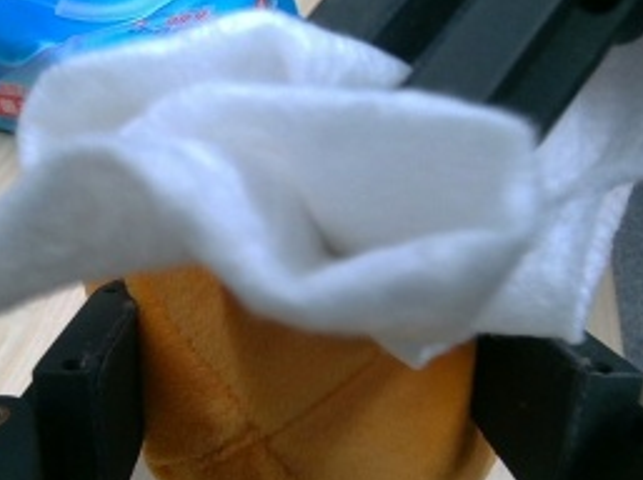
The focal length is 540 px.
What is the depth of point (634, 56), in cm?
7.6
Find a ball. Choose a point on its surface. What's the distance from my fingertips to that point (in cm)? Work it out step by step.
Where the fingertips would meet: at (309, 306), depth ~ 11.2 cm
Ball: at (293, 436), depth ~ 7.9 cm
Forward = object depth - fingertip depth = 7.9 - 11.2 = -3.3 cm
Right of the fingertips ~ -0.5 cm
Down from the fingertips ~ 1.7 cm
Total distance = sqrt(forward**2 + right**2 + down**2) = sqrt((-3.3)**2 + (-0.5)**2 + 1.7**2) = 3.7 cm
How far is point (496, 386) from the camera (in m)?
0.086
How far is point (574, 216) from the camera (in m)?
0.070
